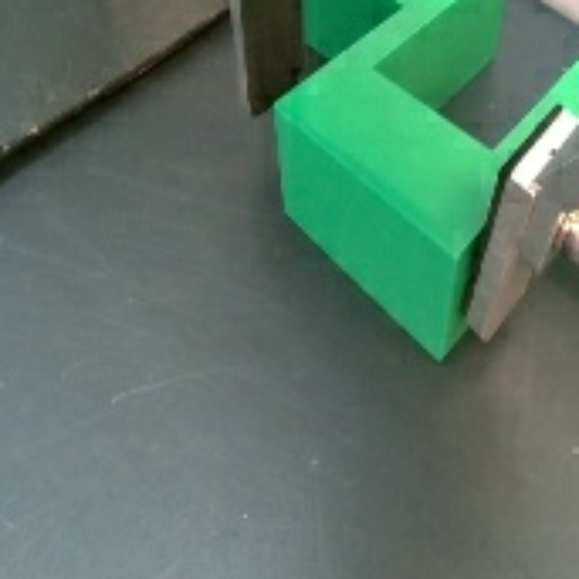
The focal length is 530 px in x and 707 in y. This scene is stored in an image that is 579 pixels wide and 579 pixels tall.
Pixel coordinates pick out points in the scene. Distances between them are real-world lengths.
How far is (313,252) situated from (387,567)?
0.232ft

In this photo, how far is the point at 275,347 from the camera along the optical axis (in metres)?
0.141

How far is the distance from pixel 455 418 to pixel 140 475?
7.5 cm

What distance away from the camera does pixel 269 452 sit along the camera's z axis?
126 mm

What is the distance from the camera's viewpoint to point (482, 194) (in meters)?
0.120

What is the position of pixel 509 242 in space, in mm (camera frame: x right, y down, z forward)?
(49, -8, 115)

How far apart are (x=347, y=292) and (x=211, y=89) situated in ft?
0.296

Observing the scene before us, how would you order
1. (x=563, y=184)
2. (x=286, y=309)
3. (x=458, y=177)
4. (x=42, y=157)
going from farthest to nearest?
(x=42, y=157) > (x=286, y=309) > (x=458, y=177) > (x=563, y=184)

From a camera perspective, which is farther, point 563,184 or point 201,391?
point 201,391

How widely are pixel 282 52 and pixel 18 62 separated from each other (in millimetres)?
87

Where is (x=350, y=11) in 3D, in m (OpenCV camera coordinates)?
(0.022, -0.073, 0.184)

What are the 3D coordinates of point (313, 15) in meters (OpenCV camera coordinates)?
(0.009, -0.077, 0.198)

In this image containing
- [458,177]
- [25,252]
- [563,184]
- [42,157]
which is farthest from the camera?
[42,157]

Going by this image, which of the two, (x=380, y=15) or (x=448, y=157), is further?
(x=380, y=15)

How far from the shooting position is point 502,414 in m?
0.125

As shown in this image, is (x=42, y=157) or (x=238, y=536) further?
(x=42, y=157)

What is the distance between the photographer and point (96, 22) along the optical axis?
19.3 centimetres

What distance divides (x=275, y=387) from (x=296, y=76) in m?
0.088

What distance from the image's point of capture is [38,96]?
18.4 centimetres

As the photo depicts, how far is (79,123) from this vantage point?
0.647ft

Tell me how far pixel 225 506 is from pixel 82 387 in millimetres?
46

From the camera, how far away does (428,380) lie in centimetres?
13.1

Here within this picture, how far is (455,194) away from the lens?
4.74 inches
